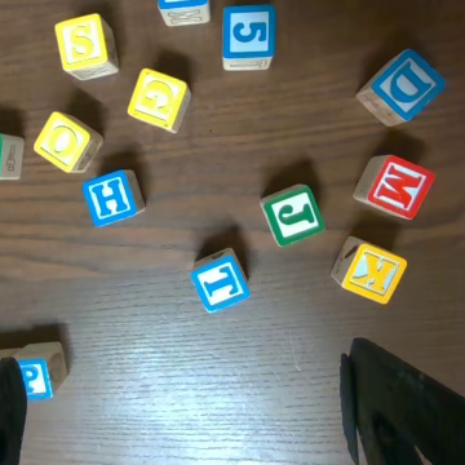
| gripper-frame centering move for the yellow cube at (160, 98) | 1 centimeter left, 4 centimeters up |
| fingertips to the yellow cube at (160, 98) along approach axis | 20 centimeters |
